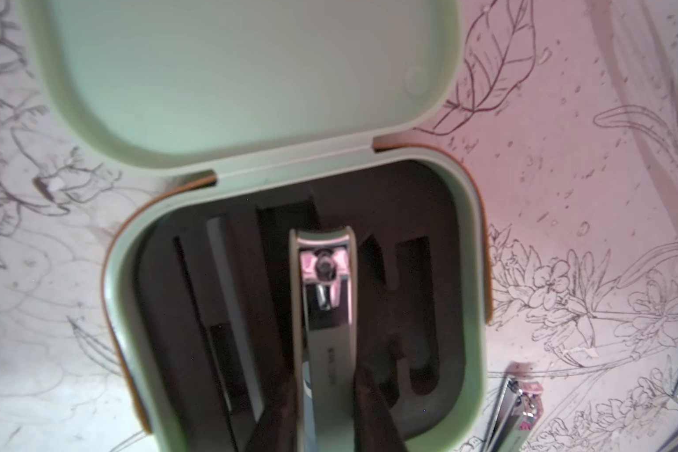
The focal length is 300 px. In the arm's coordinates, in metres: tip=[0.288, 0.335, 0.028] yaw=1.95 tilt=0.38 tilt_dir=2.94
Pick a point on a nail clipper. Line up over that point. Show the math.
Nail clipper: at (325, 307)
Where the gripper would land: (326, 386)
Error right in the picture: about -0.003 m
Error up in the picture: about 0.030 m
Picture right, in the arm's axes = (cos(yaw), sin(yaw)) = (cos(1.95), sin(1.95)) = (-0.370, 0.929)
Picture up, in the arm's axes = (-sin(yaw), cos(yaw)) = (-0.929, -0.370)
Move = error right * picture right + error up * picture up = -0.003 * (-0.370, 0.929) + 0.030 * (-0.929, -0.370) = (-0.027, -0.014) m
Target = tip + move = (0.288, 0.335) + (-0.027, -0.014) = (0.261, 0.321) m
Length of the move = sqrt((-0.027)^2 + (-0.014)^2) = 0.030 m
Lined up already (within 0.02 m)? 0.030 >= 0.02, so no
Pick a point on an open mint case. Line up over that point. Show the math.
Open mint case: at (474, 279)
Where the gripper would land: (326, 386)
Error right in the picture: about 0.049 m
Error up in the picture: about 0.031 m
Picture right, in the arm's axes = (cos(yaw), sin(yaw)) = (cos(1.95), sin(1.95)) = (-0.370, 0.929)
Picture up, in the arm's axes = (-sin(yaw), cos(yaw)) = (-0.929, -0.370)
Move = error right * picture right + error up * picture up = 0.049 * (-0.370, 0.929) + 0.031 * (-0.929, -0.370) = (-0.047, 0.034) m
Target = tip + move = (0.288, 0.335) + (-0.047, 0.034) = (0.241, 0.369) m
Length of the move = sqrt((-0.047)^2 + 0.034^2) = 0.058 m
Lined up already (within 0.02 m)? 0.058 >= 0.02, so no
